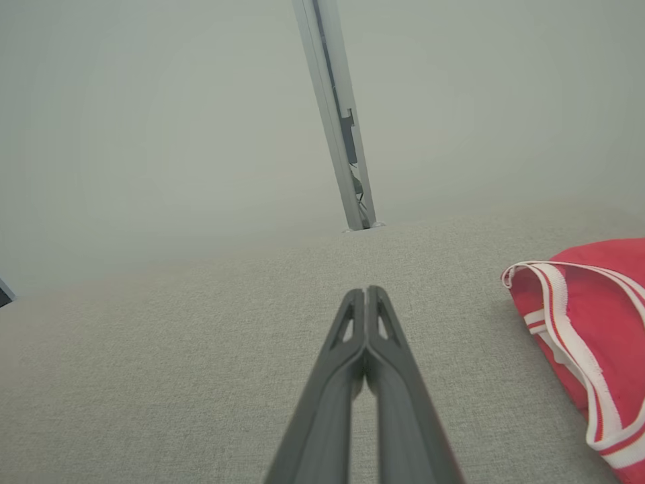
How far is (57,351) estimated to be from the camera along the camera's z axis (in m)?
0.399

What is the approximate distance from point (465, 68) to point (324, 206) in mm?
405

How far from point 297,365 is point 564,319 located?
8.05 inches

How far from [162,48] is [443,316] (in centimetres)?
71.8

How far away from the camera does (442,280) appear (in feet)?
1.076

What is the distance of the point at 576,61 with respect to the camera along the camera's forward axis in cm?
59.5

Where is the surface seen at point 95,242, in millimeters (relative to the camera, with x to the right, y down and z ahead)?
(-569, 3, 895)

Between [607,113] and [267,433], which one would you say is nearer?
[267,433]

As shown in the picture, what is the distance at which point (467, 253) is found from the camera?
363 millimetres

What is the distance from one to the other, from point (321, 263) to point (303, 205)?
0.397 metres

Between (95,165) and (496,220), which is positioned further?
(95,165)

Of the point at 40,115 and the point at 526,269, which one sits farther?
the point at 40,115

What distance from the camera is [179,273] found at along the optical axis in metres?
0.518

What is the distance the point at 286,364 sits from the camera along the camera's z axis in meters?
0.279

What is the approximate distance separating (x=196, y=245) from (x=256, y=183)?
23.5 cm

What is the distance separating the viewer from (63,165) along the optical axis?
2.654 feet

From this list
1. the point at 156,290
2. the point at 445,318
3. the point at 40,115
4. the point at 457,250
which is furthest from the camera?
the point at 40,115

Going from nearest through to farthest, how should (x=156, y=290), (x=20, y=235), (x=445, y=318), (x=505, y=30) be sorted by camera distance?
1. (x=445, y=318)
2. (x=156, y=290)
3. (x=505, y=30)
4. (x=20, y=235)

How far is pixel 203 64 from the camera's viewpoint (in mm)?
690

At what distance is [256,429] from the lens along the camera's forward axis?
0.769 ft

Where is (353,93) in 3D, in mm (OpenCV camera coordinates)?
(63, -296, 685)

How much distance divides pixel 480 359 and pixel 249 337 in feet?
0.692

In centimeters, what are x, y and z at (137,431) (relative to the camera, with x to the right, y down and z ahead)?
(-14.6, 14.9, 26.4)
